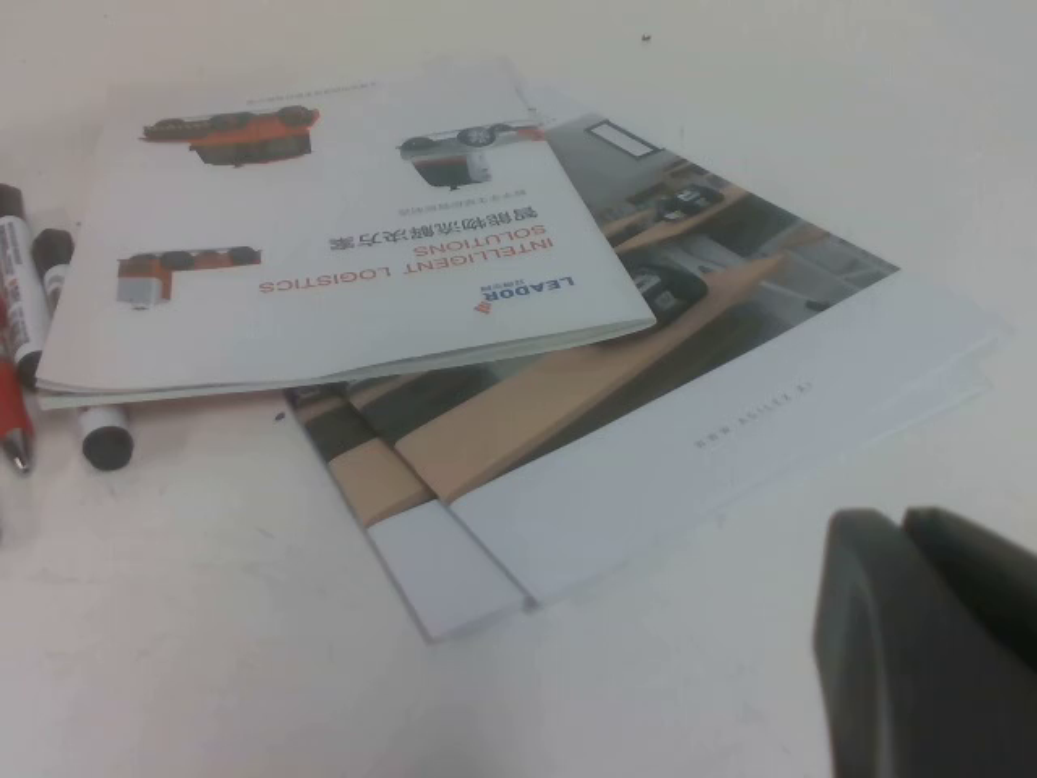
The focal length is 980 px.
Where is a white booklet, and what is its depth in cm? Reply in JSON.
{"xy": [386, 226], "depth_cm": 44.1}
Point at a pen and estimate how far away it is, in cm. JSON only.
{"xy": [106, 438], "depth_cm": 32.7}
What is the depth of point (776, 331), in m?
0.372
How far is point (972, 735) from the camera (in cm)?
6.8
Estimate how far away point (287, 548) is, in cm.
29.9
